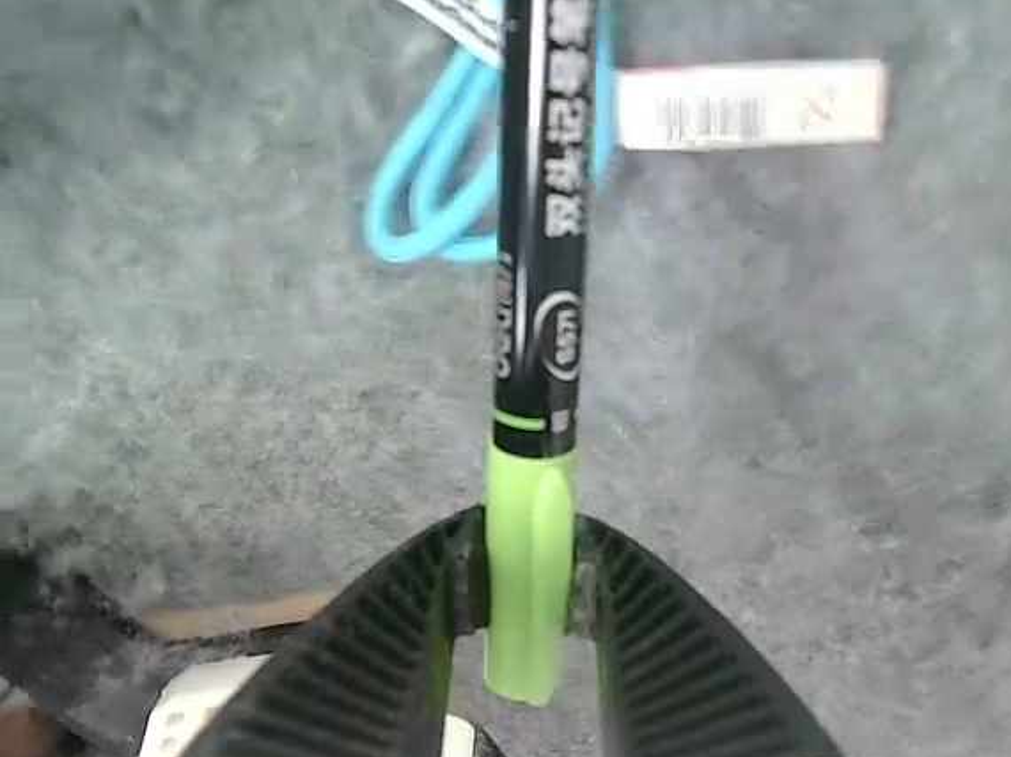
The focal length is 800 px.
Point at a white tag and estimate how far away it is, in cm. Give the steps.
Pixel: (731, 107)
Endpoints: (617, 111), (885, 99)
Size in pixels = √((885 - 617)² + (111 - 99)²) = 268 px
Actual size ≈ 6.1 cm
Distance from the camera = focal length × actual size / size in pixels = 800 × 6.1 / 268 = 18.2 cm
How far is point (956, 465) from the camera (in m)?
0.223
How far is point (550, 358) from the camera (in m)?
0.111
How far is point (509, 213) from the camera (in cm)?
10.5
